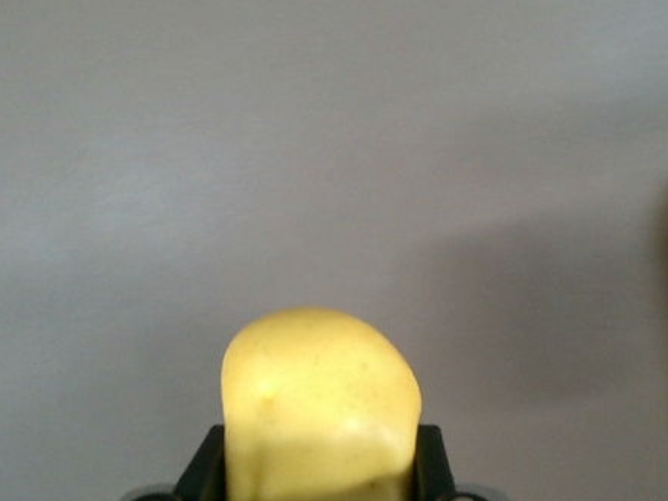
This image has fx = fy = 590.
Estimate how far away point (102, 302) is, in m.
0.31
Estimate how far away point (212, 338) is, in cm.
31.0
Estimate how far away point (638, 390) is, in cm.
29.2
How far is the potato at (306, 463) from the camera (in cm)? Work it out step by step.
Actual size ≈ 4.5 cm
Endpoints: (224, 461), (413, 467)
Apparent size = √((413 - 224)² + (467 - 461)²) = 189 px
Distance = focal length · actual size / apparent size = 590 · 4.5 / 189 = 14.0 cm
